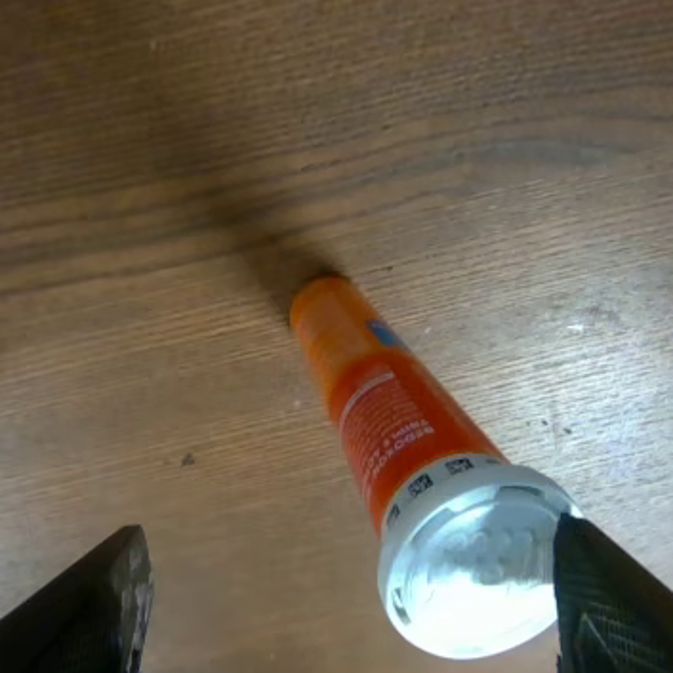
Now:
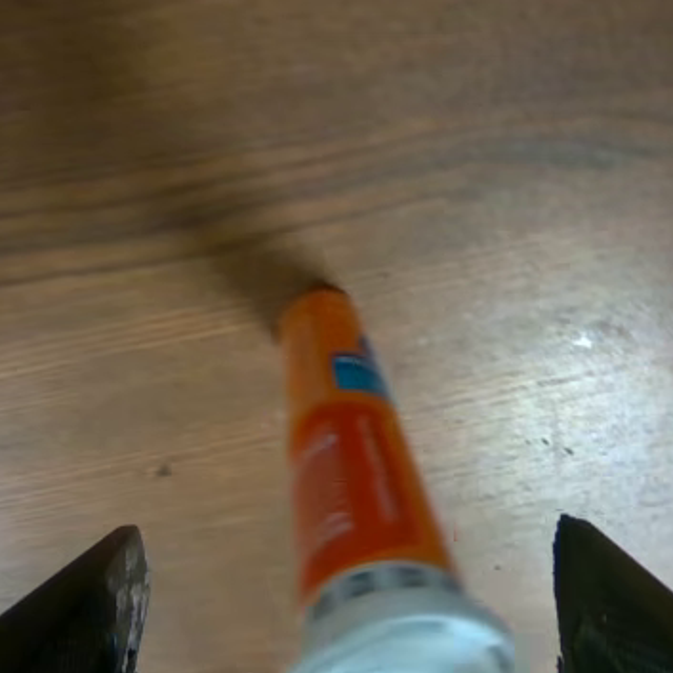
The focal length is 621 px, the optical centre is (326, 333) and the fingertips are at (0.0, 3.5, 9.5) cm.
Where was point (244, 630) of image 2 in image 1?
[266, 612]
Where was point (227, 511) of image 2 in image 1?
[247, 497]
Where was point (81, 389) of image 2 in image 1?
[110, 385]
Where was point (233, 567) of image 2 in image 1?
[253, 551]
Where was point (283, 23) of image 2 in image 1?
[289, 41]
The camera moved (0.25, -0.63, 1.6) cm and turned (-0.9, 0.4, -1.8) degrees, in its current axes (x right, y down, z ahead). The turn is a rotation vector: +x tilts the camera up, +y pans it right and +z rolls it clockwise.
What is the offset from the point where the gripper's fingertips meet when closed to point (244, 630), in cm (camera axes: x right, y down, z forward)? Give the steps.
Same point in image 1: (266, 612)
Lens distortion: small
With the camera's turn undone = (266, 612) rotated by (0.9, -0.4, 1.8) degrees = (254, 598)
Parallax in y = 598 − 630 = -32 px
Pixels from centre = 598 − 333 = 265 px
Depth = (focal length × move down − pixels from centre × move ahead) / parallax = (621 × (-0.63) − 265 × 1.6) / (-32) = (-391.23 − 424) / (-32) = -815.23 / (-32) = 25.5 cm
Right of the camera = (x − centre x) × depth / focal length = (244 − 326) × 25.5 / 621 = -3.4 cm
Down from the camera = (y − centre y) × depth / focal length = (630 − 333) × 25.5 / 621 = 12.2 cm
Offset = (right, down, depth) − fingertips = (-3.4, 12.2, 25.5) − (0.0, 3.5, 9.5) = (-3.4, 8.7, 16.0) cm
Is that point where the fingertips would close? no
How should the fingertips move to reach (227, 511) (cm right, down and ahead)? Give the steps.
Same point in image 1: (247, 497)
Lens distortion: small
With the camera's turn undone = (247, 497) rotated by (0.9, -0.4, 1.8) degrees = (238, 484)
Parallax in y = 484 − 511 = -27 px
Pixels from centre = 484 − 333 = 151 px
Depth = (focal length × move down − pixels from centre × move ahead) / parallax = (621 × (-0.63) − 151 × 1.6) / (-27) = (-391.23 − 241.6) / (-27) = -632.83 / (-27) = 23.4 cm
Right of the camera = (x − centre x) × depth / focal length = (227 − 326) × 23.4 / 621 = -3.7 cm
Down from the camera = (y − centre y) × depth / focal length = (511 − 333) × 23.4 / 621 = 6.7 cm
Offset = (right, down, depth) − fingertips = (-3.7, 6.7, 23.4) − (0.0, 3.5, 9.5) = (-3.7, 3.2, 13.9) cm
Is that point where the fingertips would close? no
